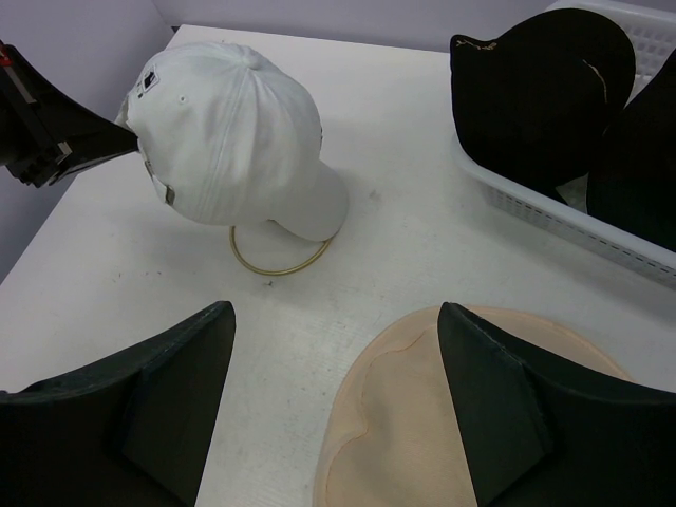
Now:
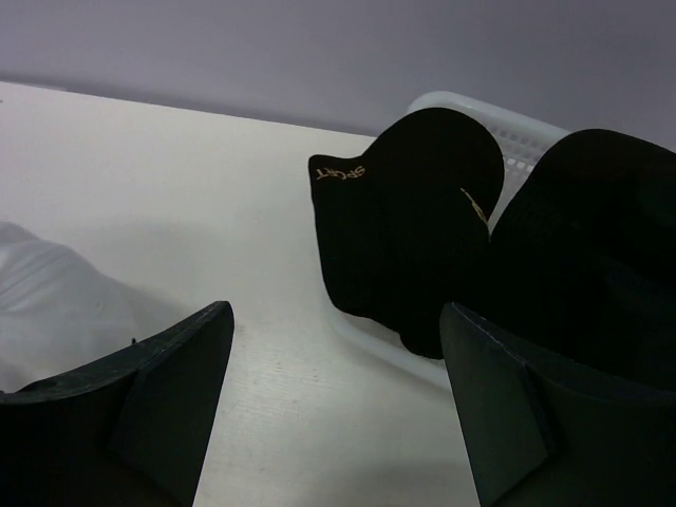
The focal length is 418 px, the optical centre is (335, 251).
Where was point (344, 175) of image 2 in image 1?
[479, 47]
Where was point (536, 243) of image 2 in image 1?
[659, 122]
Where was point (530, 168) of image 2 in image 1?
[663, 60]
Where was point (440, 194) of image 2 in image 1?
[562, 59]
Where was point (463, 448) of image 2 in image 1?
[564, 307]
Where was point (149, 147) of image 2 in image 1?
[322, 69]
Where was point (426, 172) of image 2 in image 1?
[551, 48]
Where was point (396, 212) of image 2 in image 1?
[520, 69]
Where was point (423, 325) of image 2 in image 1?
[533, 147]
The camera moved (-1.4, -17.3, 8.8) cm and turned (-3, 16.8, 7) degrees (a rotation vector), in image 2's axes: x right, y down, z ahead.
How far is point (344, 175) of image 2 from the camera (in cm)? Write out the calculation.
In image 1: (479, 47)
Lens distortion: small
Without the rotation = (479, 47) rotated by (3, -16.8, -7) degrees = (327, 21)
Shift in y = 21 - 175 = -154 px
Pixels from centre = 21 - 251 = -230 px
Depth = (focal length * move down - pixels from centre * move ahead) / shift = (418 * (-17.3) - (-230) * 8.8) / (-154) = (-7231.4 - (-2024)) / (-154) = -5207.4 / (-154) = 33.8 cm
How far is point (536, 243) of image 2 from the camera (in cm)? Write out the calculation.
In image 1: (659, 122)
Lens distortion: small
Without the rotation = (659, 122) rotated by (3, -16.8, -7) degrees = (483, 92)
Shift in y = 92 - 243 = -151 px
Pixels from centre = 92 - 251 = -159 px
Depth = (focal length * move down - pixels from centre * move ahead) / shift = (418 * (-17.3) - (-159) * 8.8) / (-151) = (-7231.4 - (-1399.2)) / (-151) = -5832.2 / (-151) = 38.6 cm
